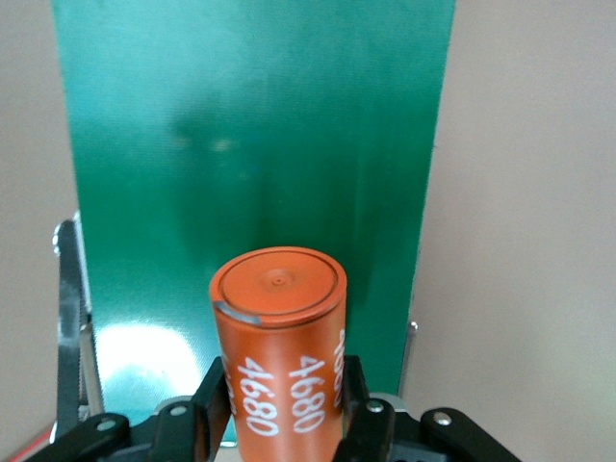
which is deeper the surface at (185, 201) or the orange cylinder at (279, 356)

the surface at (185, 201)

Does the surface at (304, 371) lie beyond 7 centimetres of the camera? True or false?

true

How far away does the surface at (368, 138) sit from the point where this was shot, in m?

0.156 metres

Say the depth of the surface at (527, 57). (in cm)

22.6 centimetres

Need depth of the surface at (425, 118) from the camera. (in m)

0.155 metres

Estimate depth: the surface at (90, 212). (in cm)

15.5 centimetres

